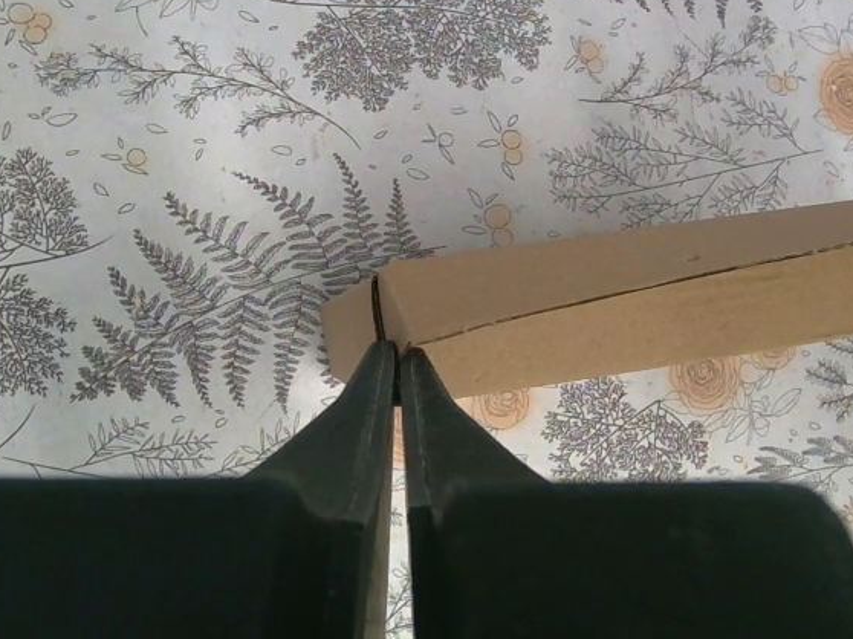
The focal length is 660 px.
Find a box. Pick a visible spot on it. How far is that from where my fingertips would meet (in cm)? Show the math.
Where the fingertips would meet: at (401, 362), depth ≈ 14.9 cm
Box: at (558, 311), depth ≈ 16.2 cm
Ahead = object depth − fingertip depth = 16.2 − 14.9 = 1.3 cm
Right of the fingertips ≈ 3.9 cm
Down from the fingertips ≈ -1.1 cm
Distance = √(ahead² + right² + down²) = √(1.3² + 3.9² + (-1.1)²) = 4.3 cm
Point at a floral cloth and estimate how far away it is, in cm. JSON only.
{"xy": [130, 112], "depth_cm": 26.8}
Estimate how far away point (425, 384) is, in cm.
11.8
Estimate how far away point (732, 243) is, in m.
0.179
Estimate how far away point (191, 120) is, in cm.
27.3
